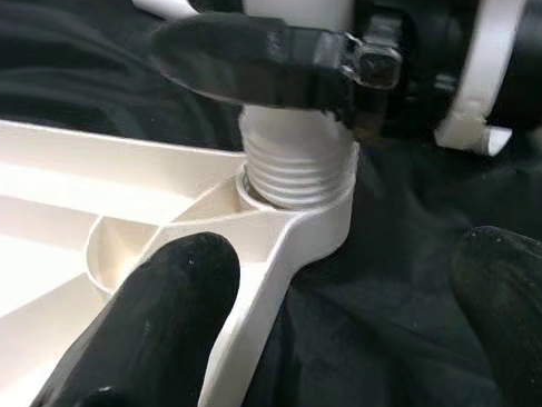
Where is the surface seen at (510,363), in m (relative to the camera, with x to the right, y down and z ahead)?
(0.039, 0.026, 0.070)

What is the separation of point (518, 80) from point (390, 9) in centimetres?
4.2

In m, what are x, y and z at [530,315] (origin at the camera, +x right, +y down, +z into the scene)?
(0.039, 0.017, 0.064)

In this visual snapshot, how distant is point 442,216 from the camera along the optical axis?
0.26 meters

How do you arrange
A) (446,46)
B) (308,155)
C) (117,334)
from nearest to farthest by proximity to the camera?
1. (117,334)
2. (446,46)
3. (308,155)

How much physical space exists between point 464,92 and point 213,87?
0.256 feet

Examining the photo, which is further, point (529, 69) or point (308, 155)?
point (308, 155)

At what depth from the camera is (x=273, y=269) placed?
0.19 meters

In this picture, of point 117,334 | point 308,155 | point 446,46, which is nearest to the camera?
point 117,334

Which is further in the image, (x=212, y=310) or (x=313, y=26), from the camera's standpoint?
(x=313, y=26)

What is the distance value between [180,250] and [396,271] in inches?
6.63

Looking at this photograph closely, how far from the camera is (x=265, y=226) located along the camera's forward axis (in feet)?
0.67

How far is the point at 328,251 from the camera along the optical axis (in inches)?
9.07

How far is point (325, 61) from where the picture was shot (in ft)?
0.43

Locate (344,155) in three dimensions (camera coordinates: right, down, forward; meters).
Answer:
(0.031, -0.021, 0.193)

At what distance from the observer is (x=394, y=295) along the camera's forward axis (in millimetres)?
218

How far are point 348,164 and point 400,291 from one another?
0.232 ft

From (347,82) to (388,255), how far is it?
13.0 centimetres

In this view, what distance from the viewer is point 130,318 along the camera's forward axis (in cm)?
6.5

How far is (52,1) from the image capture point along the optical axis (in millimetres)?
482

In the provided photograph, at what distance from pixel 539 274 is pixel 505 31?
0.08m

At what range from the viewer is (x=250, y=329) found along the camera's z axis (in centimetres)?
17.7

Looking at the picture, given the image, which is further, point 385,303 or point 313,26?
point 385,303
